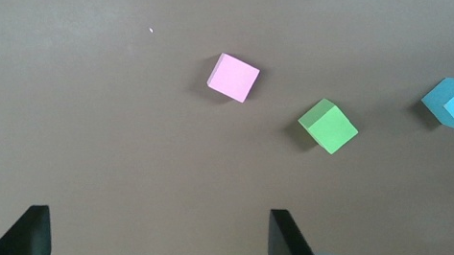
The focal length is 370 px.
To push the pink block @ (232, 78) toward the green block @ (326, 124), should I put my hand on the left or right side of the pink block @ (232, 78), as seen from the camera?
left

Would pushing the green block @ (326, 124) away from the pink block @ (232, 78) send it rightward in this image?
yes

